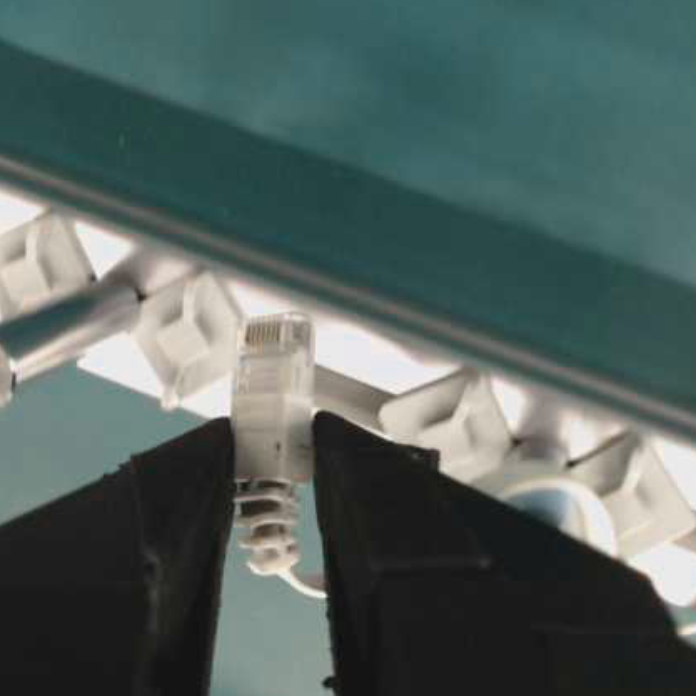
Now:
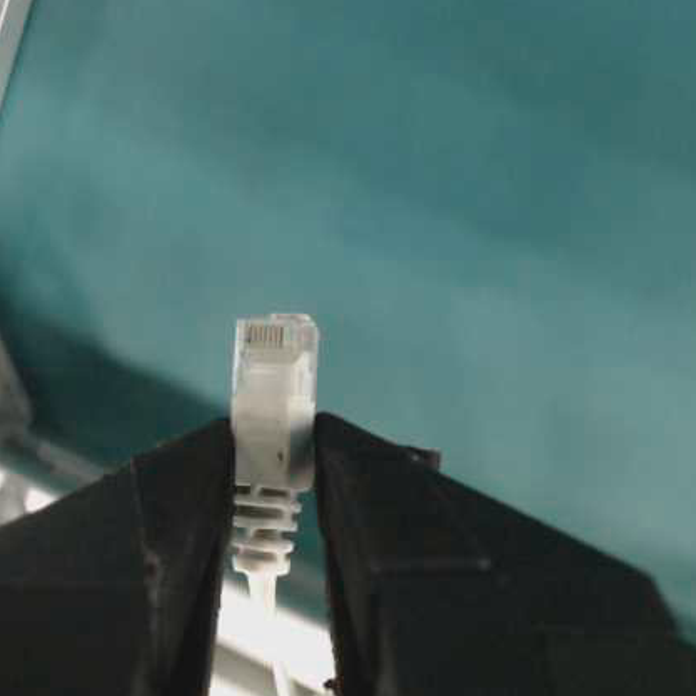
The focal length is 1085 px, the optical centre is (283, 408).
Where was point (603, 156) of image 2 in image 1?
out of view
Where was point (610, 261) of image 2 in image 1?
out of view
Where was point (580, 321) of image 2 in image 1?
out of view
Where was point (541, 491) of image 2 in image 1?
[209, 56]
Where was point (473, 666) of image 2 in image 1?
on the gripper
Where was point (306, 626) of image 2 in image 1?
out of view
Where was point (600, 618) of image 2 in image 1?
on the gripper
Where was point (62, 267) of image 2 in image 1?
out of view
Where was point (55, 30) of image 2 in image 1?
out of view
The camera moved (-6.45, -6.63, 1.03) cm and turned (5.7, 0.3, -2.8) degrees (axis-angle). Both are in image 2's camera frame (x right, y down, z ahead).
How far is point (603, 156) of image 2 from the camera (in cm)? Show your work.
Same point in image 1: out of view, so can't triangulate
Estimated depth: about 20.2 cm
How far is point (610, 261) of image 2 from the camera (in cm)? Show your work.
Same point in image 1: out of view, so can't triangulate
Estimated depth: about 20.5 cm
